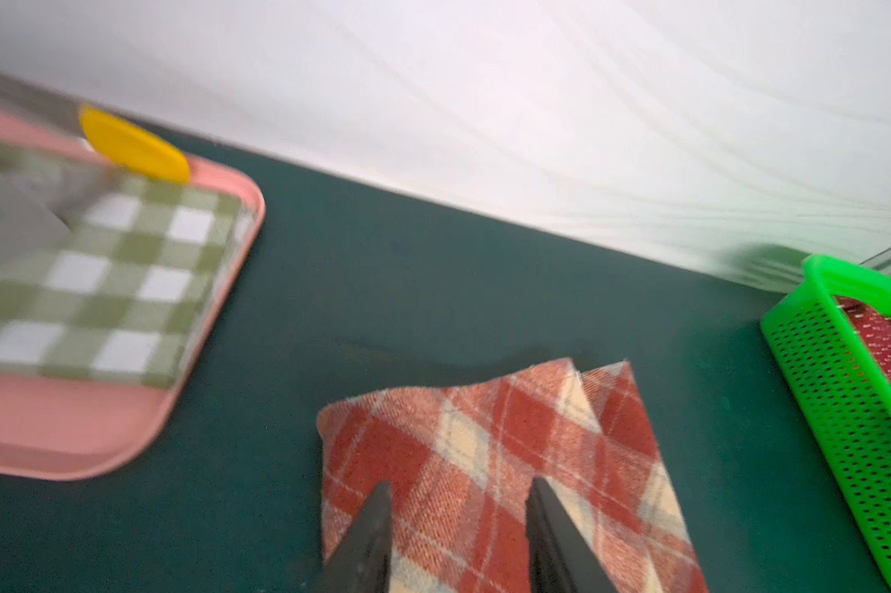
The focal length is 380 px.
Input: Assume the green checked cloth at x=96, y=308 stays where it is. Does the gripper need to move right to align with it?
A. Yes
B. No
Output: B
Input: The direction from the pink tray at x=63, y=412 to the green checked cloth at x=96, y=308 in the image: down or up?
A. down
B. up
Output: B
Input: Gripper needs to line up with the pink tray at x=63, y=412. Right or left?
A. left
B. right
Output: A
